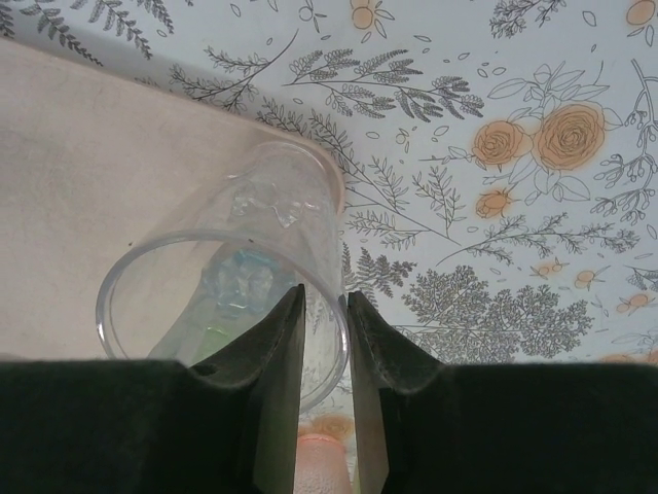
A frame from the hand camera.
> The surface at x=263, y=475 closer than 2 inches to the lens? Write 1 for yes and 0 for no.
0
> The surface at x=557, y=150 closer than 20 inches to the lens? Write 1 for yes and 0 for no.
1
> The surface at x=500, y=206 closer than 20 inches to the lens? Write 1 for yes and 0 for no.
1
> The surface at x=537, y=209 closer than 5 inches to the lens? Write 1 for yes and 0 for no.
0
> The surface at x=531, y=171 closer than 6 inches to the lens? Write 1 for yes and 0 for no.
0
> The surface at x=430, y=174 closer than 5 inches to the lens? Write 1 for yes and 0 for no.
0
